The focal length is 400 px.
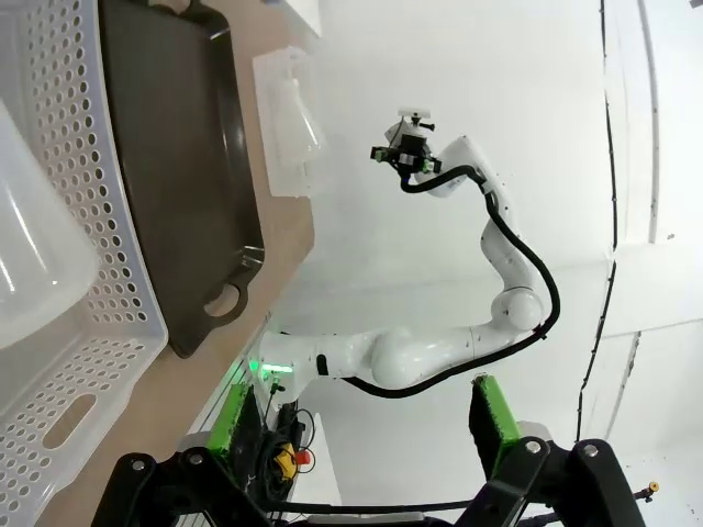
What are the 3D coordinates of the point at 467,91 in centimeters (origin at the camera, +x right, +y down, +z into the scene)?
(46.8, -71.5, 145.2)

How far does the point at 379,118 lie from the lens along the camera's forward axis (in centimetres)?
156.0

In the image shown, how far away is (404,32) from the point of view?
1410mm

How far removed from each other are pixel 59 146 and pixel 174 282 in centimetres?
21.4

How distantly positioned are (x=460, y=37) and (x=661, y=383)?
2106mm

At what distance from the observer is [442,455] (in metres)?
2.04

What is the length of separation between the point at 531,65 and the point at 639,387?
176.5cm

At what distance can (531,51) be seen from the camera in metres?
1.32

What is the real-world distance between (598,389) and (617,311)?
1.538 ft

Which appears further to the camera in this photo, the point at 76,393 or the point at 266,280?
the point at 266,280

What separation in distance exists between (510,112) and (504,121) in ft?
0.14

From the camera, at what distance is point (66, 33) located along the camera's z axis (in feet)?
0.58

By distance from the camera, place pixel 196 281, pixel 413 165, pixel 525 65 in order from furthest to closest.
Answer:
pixel 525 65 > pixel 413 165 > pixel 196 281

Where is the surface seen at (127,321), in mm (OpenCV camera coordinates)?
(-167, 39, 264)

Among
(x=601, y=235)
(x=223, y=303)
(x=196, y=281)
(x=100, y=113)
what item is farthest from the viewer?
(x=601, y=235)

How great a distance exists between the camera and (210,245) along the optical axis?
1.603ft

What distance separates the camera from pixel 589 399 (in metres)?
1.80

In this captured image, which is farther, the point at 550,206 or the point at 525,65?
the point at 550,206

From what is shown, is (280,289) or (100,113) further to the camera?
(280,289)

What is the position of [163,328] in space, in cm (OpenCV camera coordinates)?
(-13.8, 4.4, 26.8)

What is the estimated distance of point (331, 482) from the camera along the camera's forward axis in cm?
151.5

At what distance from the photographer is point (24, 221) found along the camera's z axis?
14.6 cm

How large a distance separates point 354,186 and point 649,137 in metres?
1.35
